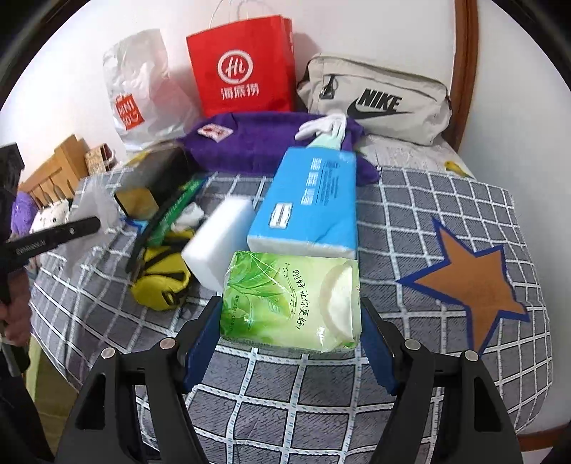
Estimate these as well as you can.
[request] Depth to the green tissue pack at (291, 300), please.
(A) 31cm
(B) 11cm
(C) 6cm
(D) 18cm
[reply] B
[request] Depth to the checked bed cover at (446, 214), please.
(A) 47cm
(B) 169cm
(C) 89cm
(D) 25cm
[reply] D
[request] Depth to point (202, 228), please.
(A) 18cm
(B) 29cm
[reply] A
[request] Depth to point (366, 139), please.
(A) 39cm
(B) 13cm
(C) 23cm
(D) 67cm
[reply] A
